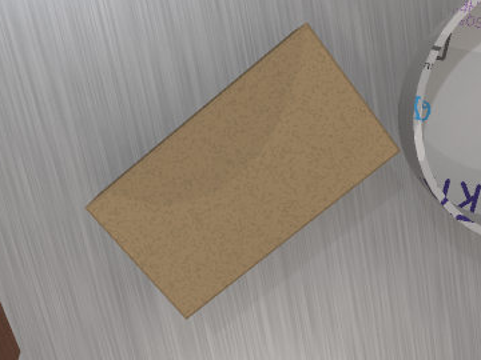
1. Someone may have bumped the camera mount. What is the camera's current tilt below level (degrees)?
80
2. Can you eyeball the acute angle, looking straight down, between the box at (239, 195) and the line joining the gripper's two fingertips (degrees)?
40
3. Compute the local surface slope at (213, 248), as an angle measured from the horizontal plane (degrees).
0
